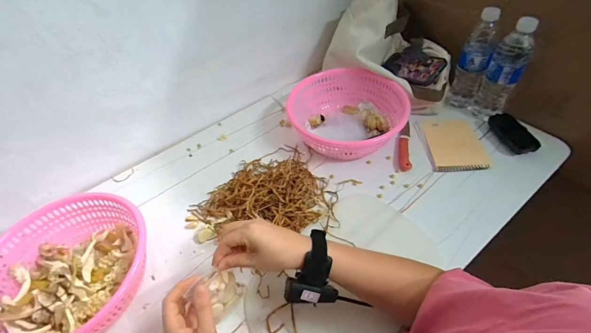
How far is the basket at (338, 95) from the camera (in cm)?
66.9
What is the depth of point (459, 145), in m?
0.652
